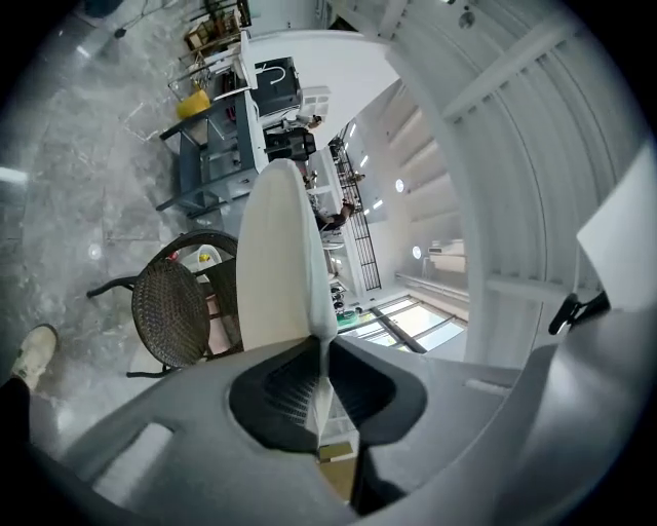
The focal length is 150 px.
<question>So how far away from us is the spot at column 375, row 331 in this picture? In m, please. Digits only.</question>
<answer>4.522</answer>
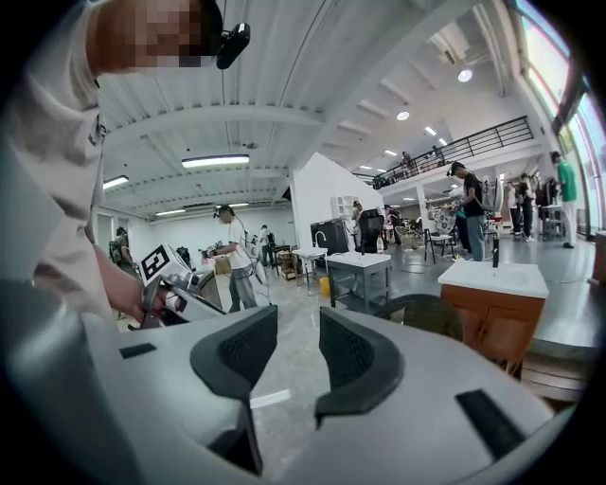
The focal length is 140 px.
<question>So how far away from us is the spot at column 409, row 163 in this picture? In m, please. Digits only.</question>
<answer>5.257</answer>
